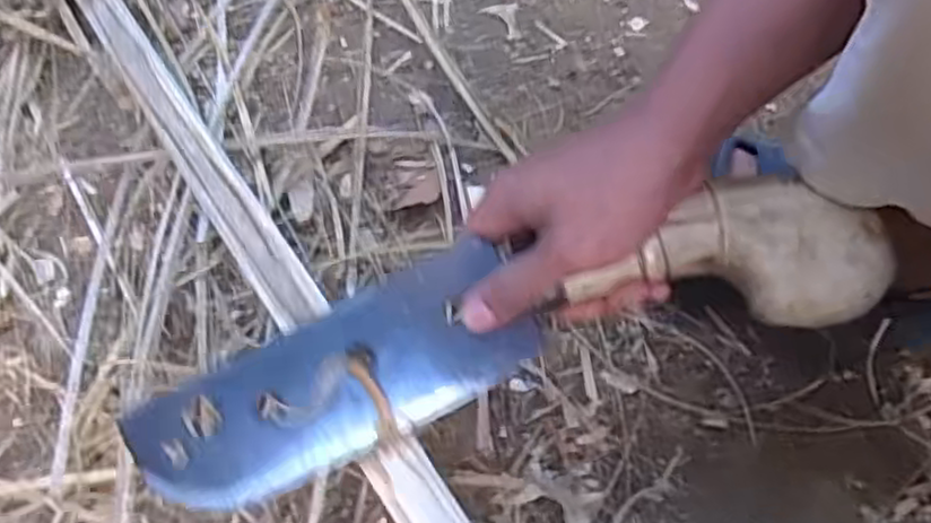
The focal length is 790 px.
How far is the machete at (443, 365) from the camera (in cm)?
39.2
